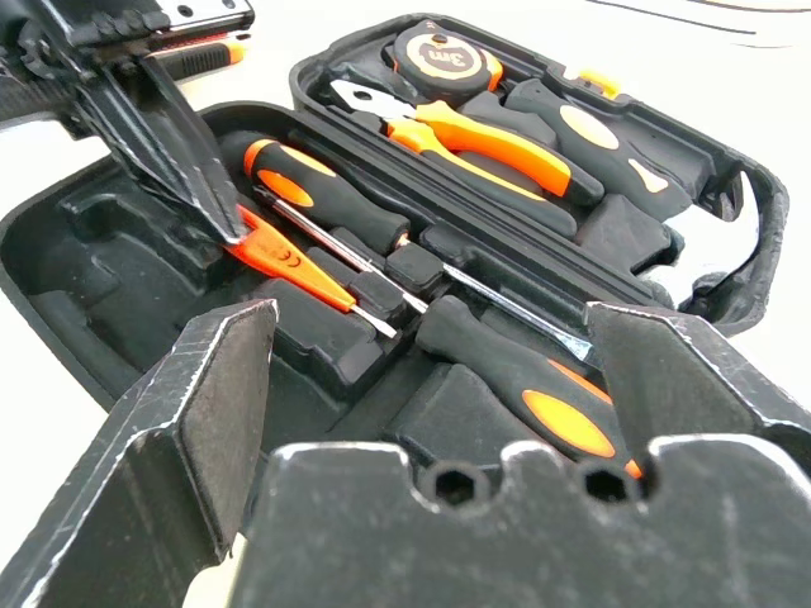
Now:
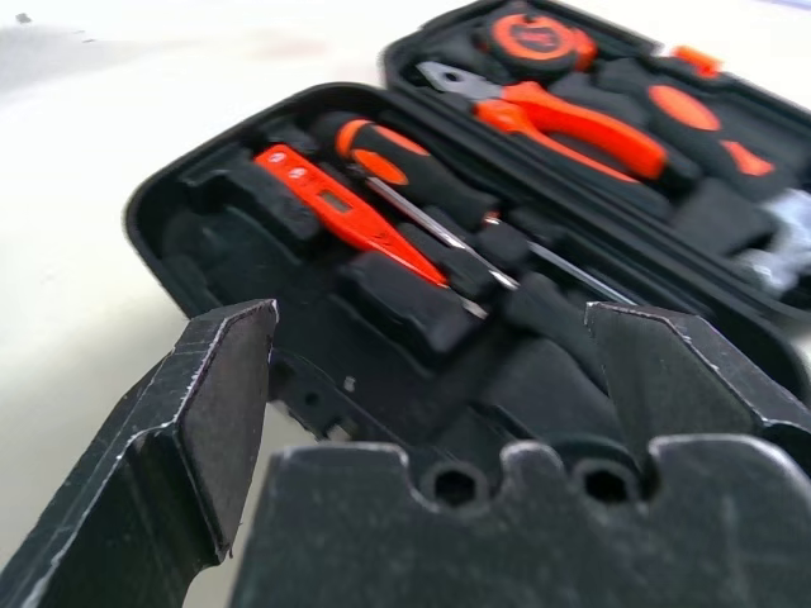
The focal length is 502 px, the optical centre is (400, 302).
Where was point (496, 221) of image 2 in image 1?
[406, 242]
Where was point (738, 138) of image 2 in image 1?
[638, 157]
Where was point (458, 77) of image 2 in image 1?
[368, 96]
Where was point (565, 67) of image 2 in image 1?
[475, 87]
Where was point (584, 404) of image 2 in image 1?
[499, 431]
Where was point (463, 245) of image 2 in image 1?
[373, 269]
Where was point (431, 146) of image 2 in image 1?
[340, 166]
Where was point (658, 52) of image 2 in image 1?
[561, 74]
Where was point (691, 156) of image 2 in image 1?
[595, 174]
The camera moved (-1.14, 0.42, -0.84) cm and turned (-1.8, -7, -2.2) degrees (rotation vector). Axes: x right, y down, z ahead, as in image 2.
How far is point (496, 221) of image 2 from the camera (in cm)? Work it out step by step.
In image 1: (406, 242)
Lens distortion: small
With the camera's turn undone = (406, 242) rotated by (1.8, 7, 2.2) degrees = (471, 227)
Parallax in x = 471 - 496 = -25 px
Pixels from centre = 471 - 400 = 71 px
Depth = (focal length * move right - pixels from centre * move ahead) / parallax = (502 * (-1.14) - 71 * (-0.84)) / (-25) = (-572.28 - (-59.64)) / (-25) = -512.64 / (-25) = 20.5 cm
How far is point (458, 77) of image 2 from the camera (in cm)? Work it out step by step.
In image 1: (368, 96)
Lens distortion: small
With the camera's turn undone = (368, 96) rotated by (1.8, 7, 2.2) degrees = (438, 77)
Parallax in x = 438 - 458 = -20 px
Pixels from centre = 438 - 400 = 38 px
Depth = (focal length * move right - pixels from centre * move ahead) / parallax = (502 * (-1.14) - 38 * (-0.84)) / (-20) = (-572.28 - (-31.92)) / (-20) = -540.36 / (-20) = 27.0 cm
